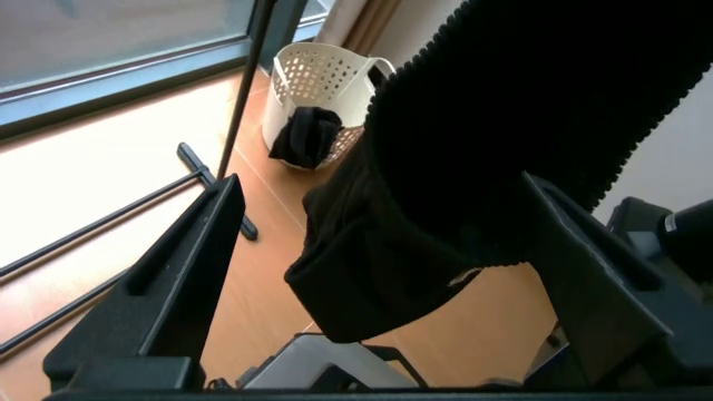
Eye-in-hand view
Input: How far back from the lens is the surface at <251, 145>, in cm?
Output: around 134.1 cm
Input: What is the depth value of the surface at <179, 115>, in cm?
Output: around 126.0 cm
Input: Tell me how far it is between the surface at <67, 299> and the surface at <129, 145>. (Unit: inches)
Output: around 19.0 in
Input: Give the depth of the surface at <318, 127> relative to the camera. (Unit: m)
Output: around 1.262 m
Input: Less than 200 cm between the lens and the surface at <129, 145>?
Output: yes
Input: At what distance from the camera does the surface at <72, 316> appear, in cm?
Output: around 86.9 cm
